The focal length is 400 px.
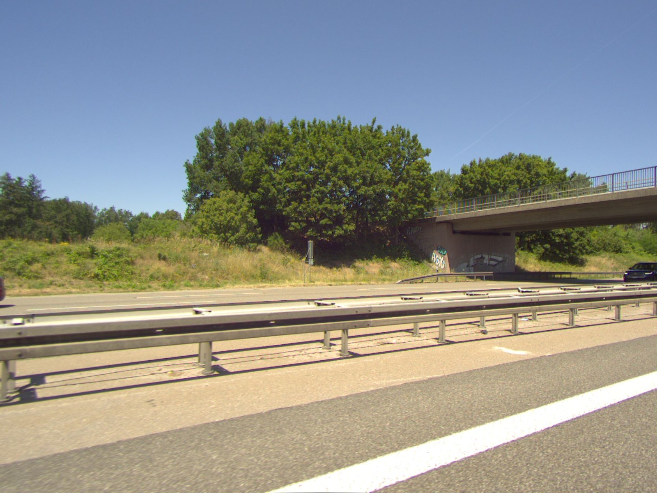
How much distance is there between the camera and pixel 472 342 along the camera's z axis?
667 cm

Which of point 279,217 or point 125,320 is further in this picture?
point 279,217

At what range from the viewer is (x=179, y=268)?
26.5 meters

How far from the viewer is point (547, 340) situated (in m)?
6.81

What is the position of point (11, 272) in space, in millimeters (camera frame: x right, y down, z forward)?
(-10503, 824, 13302)

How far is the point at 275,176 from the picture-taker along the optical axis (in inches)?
1493

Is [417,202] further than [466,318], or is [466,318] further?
[417,202]

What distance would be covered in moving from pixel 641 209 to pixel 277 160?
30940mm

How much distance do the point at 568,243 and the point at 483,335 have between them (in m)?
55.9

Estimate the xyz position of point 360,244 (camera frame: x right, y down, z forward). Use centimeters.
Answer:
(341, -23, 4276)

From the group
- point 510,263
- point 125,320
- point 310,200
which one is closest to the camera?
point 125,320

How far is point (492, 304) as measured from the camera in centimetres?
717

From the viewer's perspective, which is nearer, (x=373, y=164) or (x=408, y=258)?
(x=373, y=164)

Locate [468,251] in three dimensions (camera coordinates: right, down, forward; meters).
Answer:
(15.78, 0.50, 45.72)

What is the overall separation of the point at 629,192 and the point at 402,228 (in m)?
25.5

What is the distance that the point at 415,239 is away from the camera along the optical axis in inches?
1885

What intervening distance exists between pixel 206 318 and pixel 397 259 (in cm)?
3873

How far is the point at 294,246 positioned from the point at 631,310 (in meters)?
30.0

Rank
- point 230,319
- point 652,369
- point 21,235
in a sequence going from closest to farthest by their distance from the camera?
1. point 230,319
2. point 652,369
3. point 21,235

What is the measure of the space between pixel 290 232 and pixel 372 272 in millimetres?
10111

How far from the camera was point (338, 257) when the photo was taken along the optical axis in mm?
39133

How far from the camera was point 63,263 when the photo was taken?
23.1 meters

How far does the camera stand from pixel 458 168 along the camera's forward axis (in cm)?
5894
